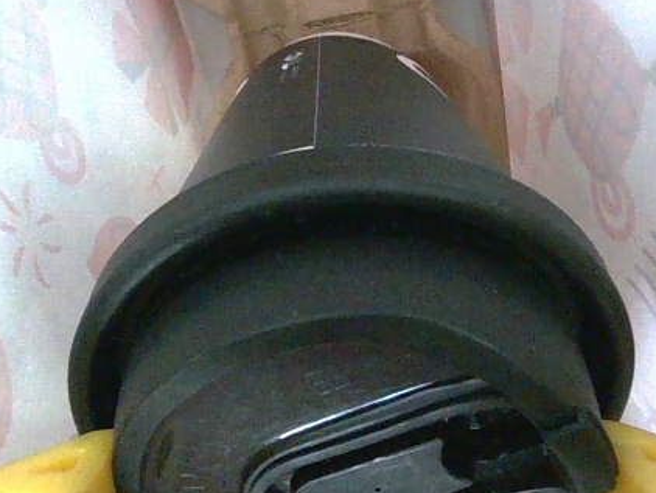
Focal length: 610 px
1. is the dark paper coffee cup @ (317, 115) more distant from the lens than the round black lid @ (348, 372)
Yes
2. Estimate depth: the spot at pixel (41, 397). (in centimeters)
Approx. 11.8 centimeters
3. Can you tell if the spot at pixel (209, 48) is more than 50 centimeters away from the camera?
No
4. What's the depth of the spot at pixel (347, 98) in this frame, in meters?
Approx. 0.111 meters
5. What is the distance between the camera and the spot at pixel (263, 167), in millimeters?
Approx. 78 millimeters
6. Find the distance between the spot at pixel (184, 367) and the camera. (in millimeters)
Approx. 70 millimeters
